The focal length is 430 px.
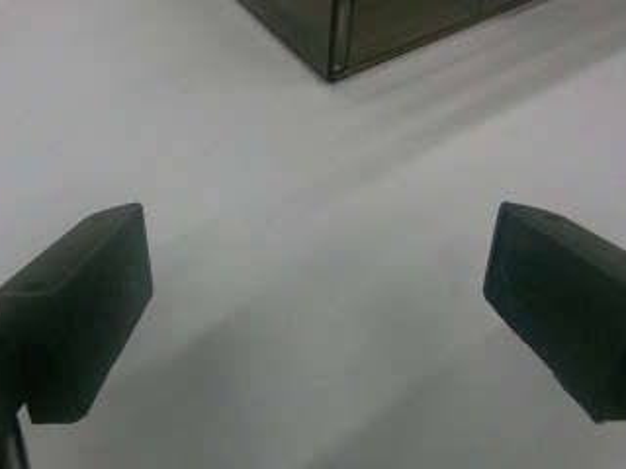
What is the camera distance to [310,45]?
0.17m

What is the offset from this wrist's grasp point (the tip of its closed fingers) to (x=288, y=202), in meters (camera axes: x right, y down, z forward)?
(-0.012, -0.013, 0.027)

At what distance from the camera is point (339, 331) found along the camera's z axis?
0.12 m

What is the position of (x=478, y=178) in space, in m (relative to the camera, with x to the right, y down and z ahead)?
(0.056, -0.019, 0.147)

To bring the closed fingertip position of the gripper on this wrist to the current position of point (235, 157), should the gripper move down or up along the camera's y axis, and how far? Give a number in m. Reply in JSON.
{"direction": "up", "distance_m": 0.029}

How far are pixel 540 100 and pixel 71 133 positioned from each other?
18.1 centimetres

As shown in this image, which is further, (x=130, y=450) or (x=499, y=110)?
(x=499, y=110)

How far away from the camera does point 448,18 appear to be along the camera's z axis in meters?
0.18

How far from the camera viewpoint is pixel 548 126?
16.3 cm

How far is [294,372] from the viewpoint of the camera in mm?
108

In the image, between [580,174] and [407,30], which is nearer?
[580,174]

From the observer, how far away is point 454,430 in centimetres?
10.2

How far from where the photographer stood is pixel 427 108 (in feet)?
0.55

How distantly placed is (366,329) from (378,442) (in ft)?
0.09

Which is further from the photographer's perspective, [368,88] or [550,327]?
[368,88]

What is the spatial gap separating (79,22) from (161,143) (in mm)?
97

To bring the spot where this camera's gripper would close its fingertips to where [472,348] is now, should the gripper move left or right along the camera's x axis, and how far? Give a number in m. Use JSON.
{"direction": "right", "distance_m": 0.038}

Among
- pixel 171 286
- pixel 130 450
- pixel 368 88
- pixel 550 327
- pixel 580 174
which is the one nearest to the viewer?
pixel 550 327

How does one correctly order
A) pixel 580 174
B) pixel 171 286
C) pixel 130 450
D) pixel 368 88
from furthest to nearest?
1. pixel 368 88
2. pixel 580 174
3. pixel 171 286
4. pixel 130 450

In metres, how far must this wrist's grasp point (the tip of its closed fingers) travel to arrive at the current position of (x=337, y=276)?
0.02

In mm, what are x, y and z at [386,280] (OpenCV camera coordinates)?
(21, 13, 124)

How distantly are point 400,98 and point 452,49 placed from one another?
0.140 ft

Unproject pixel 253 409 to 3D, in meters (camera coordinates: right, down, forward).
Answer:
(-0.015, 0.043, 0.103)

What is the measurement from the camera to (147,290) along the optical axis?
3.39 inches

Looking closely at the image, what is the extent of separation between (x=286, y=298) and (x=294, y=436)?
1.42 inches

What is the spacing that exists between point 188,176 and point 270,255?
43 mm

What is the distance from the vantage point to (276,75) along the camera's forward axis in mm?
176
